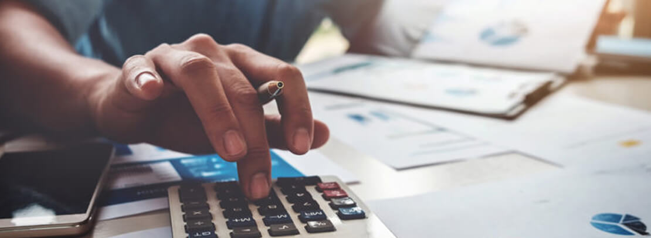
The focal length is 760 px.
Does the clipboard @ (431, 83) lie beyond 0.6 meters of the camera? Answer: yes
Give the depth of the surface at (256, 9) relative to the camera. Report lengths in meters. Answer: 0.850 meters or so.
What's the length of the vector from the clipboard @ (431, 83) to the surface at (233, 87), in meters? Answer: I'd say 0.345 meters.
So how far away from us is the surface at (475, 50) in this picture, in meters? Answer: Around 0.879 meters.
